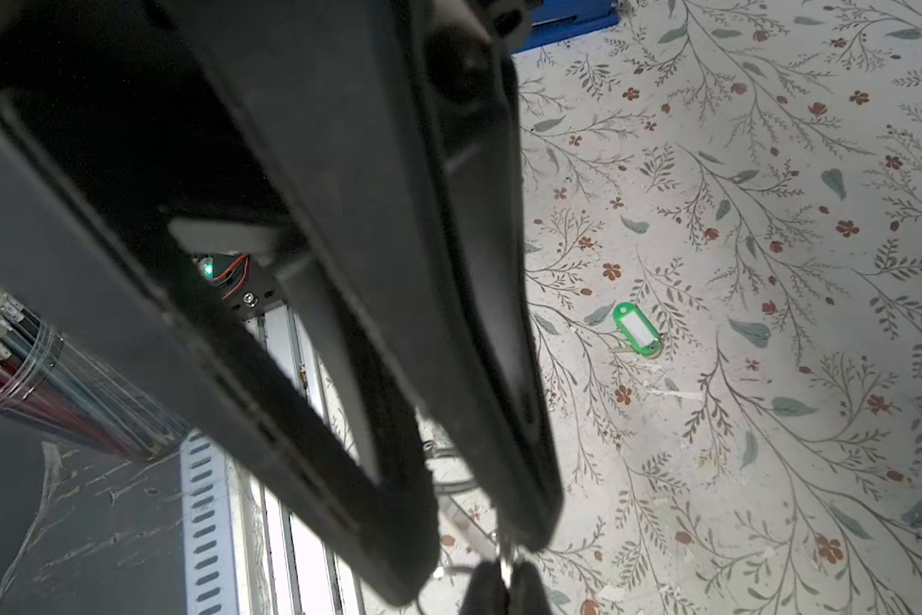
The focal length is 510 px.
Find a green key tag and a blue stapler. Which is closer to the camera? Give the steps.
Green key tag: at (644, 340), depth ≈ 42.0 cm
Blue stapler: at (573, 11), depth ≈ 56.4 cm
Depths: 42.0 < 56.4
Closer to the camera: green key tag
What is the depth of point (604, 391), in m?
0.411
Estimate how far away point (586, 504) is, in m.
0.377
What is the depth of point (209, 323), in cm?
6.6
